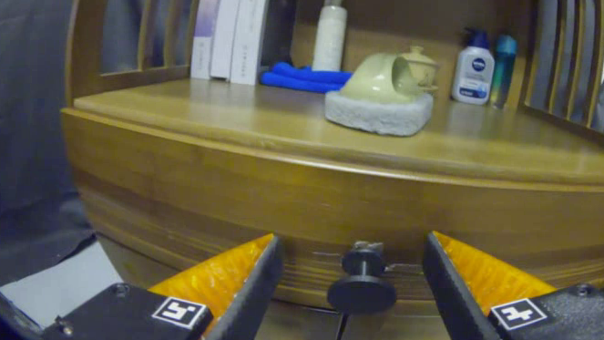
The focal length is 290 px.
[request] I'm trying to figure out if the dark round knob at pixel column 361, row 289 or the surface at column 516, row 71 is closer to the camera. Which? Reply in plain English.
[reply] Looking at the dark round knob at pixel column 361, row 289 and the surface at column 516, row 71, what sits nearer the lens is the dark round knob at pixel column 361, row 289.
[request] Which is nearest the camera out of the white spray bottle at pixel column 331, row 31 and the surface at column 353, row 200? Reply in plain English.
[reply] For the white spray bottle at pixel column 331, row 31 versus the surface at column 353, row 200, closer to the camera is the surface at column 353, row 200.
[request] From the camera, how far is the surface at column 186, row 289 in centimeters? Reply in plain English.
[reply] The camera sees the surface at column 186, row 289 at a depth of 10.3 centimeters.
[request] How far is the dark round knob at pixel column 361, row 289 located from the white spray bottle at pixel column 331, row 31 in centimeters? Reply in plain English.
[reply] The dark round knob at pixel column 361, row 289 and the white spray bottle at pixel column 331, row 31 sit about 46.5 centimeters from each other.
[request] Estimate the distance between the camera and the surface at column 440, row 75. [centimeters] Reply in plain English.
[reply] The distance from the camera to the surface at column 440, row 75 comes out to 47.1 centimeters.
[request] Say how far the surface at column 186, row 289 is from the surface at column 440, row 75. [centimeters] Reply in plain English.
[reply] The distance separating the surface at column 186, row 289 and the surface at column 440, row 75 is roughly 53.9 centimeters.
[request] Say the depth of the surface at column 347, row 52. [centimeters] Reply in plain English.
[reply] Relative to the camera, the surface at column 347, row 52 sits at a depth of 50.0 centimeters.
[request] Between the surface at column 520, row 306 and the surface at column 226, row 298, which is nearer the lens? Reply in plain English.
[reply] Depth-wise, of the surface at column 226, row 298 and the surface at column 520, row 306, the nearer is the surface at column 520, row 306.
